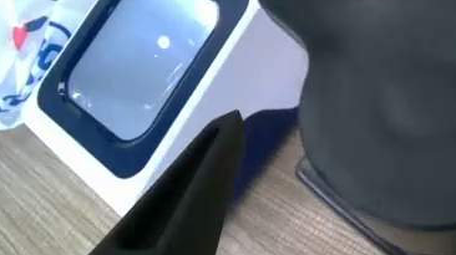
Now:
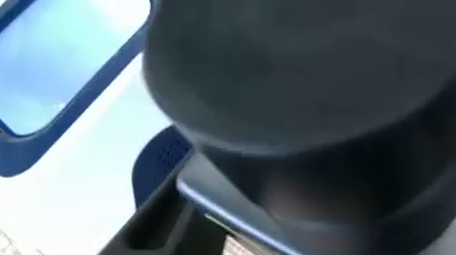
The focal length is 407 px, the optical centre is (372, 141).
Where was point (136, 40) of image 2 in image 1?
[210, 44]
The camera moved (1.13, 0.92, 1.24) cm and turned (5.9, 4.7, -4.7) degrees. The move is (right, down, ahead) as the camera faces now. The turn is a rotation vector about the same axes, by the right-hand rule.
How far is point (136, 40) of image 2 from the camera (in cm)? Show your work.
Same point in image 1: (210, 44)
Lens distortion: small
With the camera's turn undone = (210, 44) rotated by (-5.9, -4.7, 4.7) degrees = (181, 70)
Disparity in x = 181 - 136 = 45 px
Pixels from centre = 181 - 372 = -191 px
Depth = (focal length * move right - pixels from centre * move ahead) / disparity = (407 * 1.13 - (-191) * 1.24) / 45 = (459.91 - (-236.84)) / 45 = 696.75 / 45 = 15.5 cm
